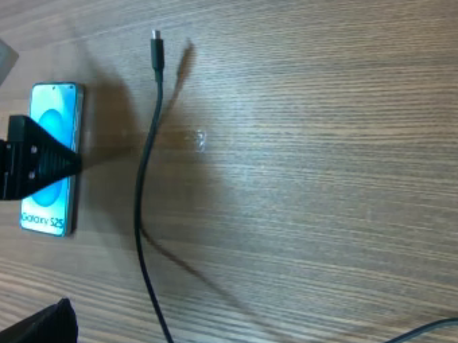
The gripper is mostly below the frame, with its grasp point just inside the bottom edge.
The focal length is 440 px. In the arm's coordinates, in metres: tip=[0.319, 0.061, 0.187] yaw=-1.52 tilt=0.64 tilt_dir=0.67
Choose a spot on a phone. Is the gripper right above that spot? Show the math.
Phone: at (55, 96)
Going straight down, the gripper lands at: (412, 246)
Offset right in the picture ≈ -0.328 m
Offset up in the picture ≈ 0.126 m
Picture right, in the arm's axes = (cos(yaw), sin(yaw)) = (cos(-1.52), sin(-1.52)) = (0.051, -0.999)
Picture up, in the arm's axes = (-sin(yaw), cos(yaw)) = (0.999, 0.051)
Move = offset right * picture right + offset up * picture up = -0.328 * (0.051, -0.999) + 0.126 * (0.999, 0.051) = (0.109, 0.334) m
Target = tip + move = (0.319, 0.061) + (0.109, 0.334) = (0.428, 0.395) m
Length of the move = sqrt(0.109^2 + 0.334^2) = 0.351 m
Lined up (within 0.02 m)? 0.351 >= 0.02, so no
